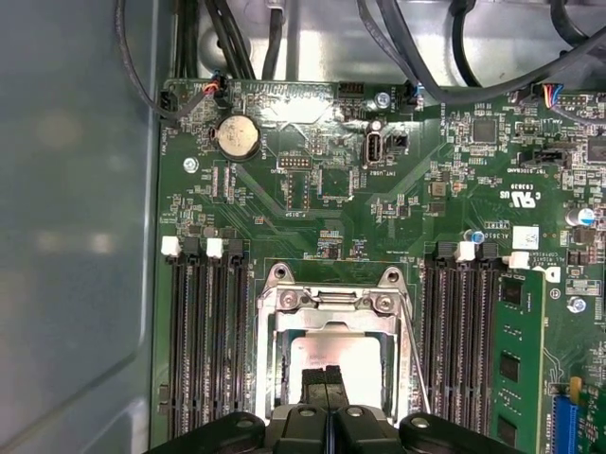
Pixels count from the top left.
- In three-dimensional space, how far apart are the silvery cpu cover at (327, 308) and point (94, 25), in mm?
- 148 millimetres
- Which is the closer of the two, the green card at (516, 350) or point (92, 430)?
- point (92, 430)
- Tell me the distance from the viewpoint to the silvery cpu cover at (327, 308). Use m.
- 0.181 metres
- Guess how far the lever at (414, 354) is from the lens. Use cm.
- 18.3 centimetres
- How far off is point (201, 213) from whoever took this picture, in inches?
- 7.4 inches
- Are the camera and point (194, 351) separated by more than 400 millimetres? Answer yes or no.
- no
